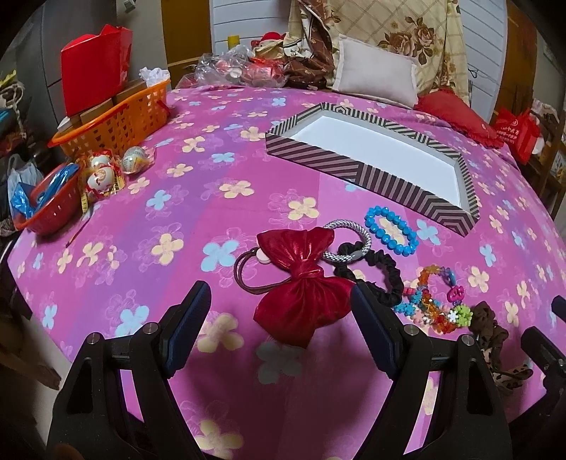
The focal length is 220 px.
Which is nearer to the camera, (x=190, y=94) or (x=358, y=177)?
(x=358, y=177)

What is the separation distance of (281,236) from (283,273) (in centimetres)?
3.4

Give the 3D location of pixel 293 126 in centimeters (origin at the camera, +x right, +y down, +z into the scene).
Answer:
(2.3, -18.9, 36.0)

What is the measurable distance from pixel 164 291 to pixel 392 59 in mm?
1219

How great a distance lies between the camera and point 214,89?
2.204 feet

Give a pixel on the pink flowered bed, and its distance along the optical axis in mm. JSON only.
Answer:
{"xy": [212, 170], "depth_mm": 305}

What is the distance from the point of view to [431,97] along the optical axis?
2.149ft

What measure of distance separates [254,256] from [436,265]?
0.650ft

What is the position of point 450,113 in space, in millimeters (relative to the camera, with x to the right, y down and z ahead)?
(669, -463, 566)

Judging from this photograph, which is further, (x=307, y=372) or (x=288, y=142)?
(x=288, y=142)

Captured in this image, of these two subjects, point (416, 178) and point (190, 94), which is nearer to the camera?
point (416, 178)

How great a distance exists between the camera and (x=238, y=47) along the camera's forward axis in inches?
29.45

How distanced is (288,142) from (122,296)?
0.930 feet

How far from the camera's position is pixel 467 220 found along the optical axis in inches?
7.98

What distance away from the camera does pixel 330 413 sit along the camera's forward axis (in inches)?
4.49

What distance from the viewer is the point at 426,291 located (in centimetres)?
16.5

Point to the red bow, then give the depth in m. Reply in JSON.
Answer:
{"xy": [301, 279], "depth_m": 0.168}

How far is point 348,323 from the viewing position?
0.162 metres

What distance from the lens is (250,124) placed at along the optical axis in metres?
0.418
